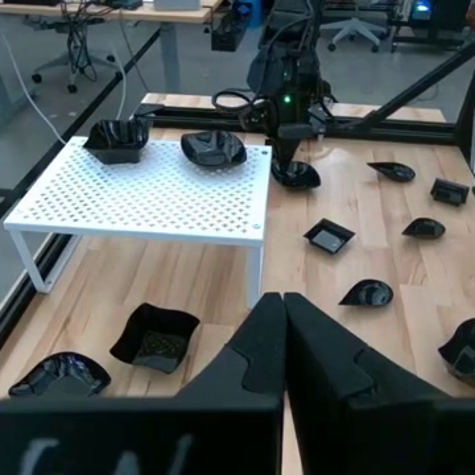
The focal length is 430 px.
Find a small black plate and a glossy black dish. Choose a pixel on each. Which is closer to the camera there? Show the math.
Small black plate: at (329, 236), depth ≈ 70.0 cm
Glossy black dish: at (370, 294), depth ≈ 60.3 cm
Depths: 60.3 < 70.0
Closer: glossy black dish
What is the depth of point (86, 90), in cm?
310.2
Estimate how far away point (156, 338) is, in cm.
53.5
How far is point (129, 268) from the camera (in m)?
0.66
